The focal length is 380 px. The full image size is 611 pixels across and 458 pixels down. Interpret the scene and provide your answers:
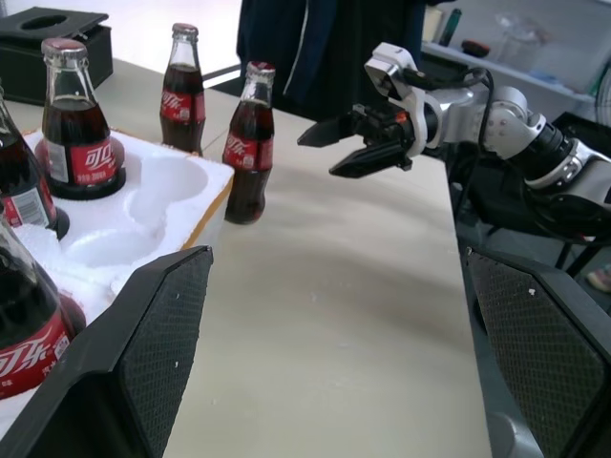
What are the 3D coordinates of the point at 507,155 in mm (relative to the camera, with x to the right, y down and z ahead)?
(223, -80, 410)

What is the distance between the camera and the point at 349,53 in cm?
78.5

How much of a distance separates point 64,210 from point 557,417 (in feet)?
1.116

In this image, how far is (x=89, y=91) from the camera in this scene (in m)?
0.294

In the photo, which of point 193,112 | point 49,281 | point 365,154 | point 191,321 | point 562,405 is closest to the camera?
point 562,405

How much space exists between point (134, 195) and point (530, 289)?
328 mm

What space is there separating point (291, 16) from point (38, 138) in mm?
622

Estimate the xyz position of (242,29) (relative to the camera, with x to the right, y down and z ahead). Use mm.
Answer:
(-132, -443, 836)

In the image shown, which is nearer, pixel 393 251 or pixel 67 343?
pixel 67 343

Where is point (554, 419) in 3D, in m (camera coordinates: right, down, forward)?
(0.045, 0.035, 0.067)

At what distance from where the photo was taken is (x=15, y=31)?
0.517 meters

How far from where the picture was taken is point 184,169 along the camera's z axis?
0.347 m

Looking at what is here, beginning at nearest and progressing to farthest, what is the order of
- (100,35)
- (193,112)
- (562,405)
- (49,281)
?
(562,405), (49,281), (193,112), (100,35)

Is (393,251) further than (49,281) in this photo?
Yes

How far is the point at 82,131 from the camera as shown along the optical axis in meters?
0.297

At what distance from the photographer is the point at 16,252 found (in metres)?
0.164

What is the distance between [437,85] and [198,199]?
10.24 inches

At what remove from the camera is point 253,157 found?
0.402 meters

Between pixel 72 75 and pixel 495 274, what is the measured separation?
314 mm

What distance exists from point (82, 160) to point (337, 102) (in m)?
0.616

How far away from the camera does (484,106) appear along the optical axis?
1.287 ft

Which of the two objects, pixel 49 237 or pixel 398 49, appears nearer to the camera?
pixel 49 237

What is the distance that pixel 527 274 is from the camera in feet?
0.250
